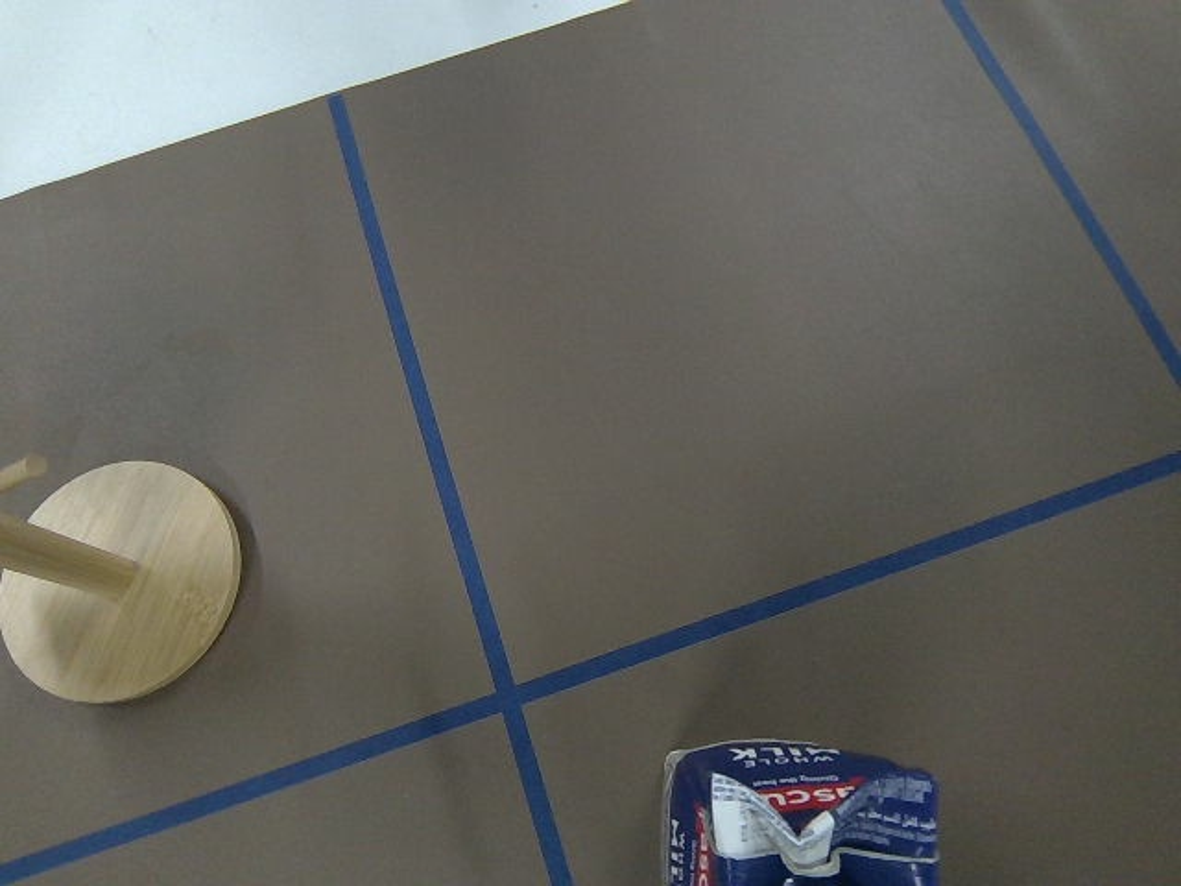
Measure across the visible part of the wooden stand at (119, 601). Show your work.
Real span ≈ 12.6 cm
Opposite edges: (119, 464), (119, 700)
Apparent span = 700 - 464 = 236 px
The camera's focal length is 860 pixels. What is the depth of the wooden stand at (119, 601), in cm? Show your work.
Distance = focal length * real span / apparent span = 860 * 12.6 / 236 = 45.9 cm
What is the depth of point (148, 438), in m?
0.49
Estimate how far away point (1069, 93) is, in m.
0.53
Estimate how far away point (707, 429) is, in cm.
47.4
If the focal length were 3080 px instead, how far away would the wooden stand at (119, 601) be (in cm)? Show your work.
Distance = focal length * real span / apparent span = 3080 * 12.6 / 236 = 164.4 cm
